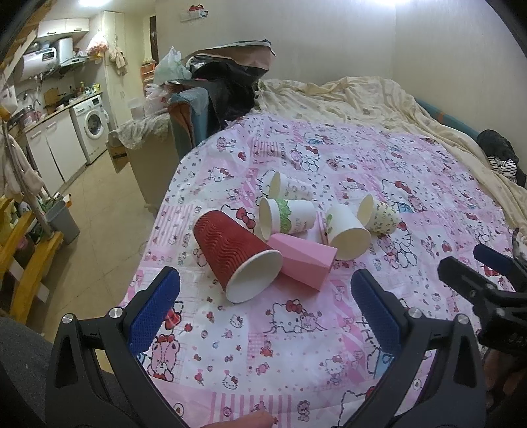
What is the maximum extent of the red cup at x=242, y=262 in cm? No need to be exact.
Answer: about 13 cm
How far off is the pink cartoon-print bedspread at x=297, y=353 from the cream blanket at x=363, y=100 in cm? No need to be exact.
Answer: about 154 cm
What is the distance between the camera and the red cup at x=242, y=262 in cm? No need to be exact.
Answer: about 21 cm
